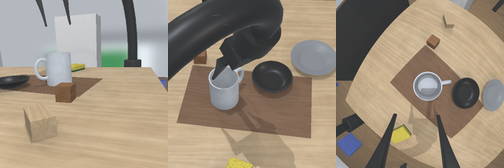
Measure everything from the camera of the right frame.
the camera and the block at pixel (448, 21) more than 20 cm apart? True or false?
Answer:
True
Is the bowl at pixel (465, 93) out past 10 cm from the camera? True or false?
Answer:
True
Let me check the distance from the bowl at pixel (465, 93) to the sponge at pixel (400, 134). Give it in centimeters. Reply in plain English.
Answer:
As the crow flies, the bowl at pixel (465, 93) to the sponge at pixel (400, 134) is 30.5 cm.
